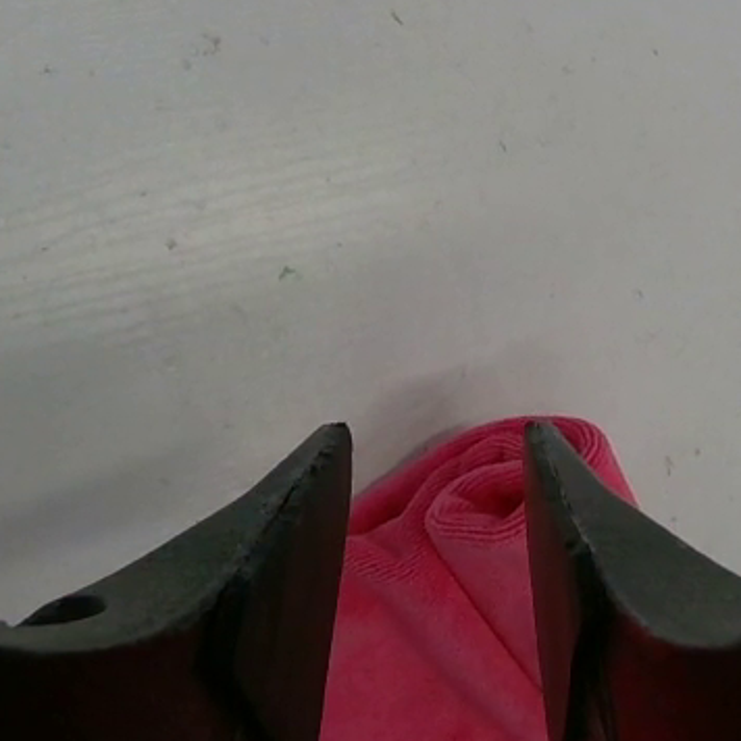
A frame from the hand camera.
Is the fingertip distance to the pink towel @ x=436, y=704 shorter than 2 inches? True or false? False.
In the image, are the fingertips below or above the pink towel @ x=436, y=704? Above.
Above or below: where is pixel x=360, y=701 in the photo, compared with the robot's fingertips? Below.
